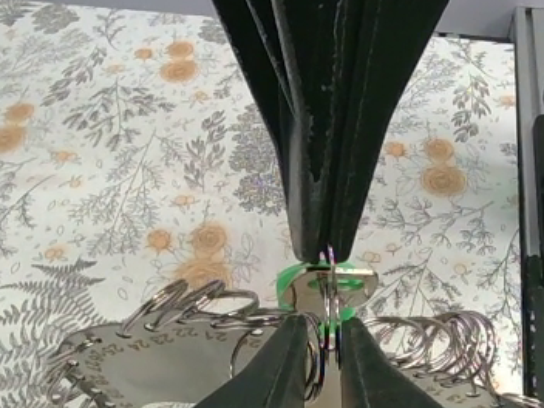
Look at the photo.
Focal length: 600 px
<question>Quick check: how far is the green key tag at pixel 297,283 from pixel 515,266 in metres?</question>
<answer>0.345m</answer>
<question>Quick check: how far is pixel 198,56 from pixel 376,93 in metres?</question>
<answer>0.578m</answer>
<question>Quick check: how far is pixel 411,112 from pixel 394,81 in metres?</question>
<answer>0.480m</answer>
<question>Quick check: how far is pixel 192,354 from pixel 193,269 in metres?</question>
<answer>0.286m</answer>
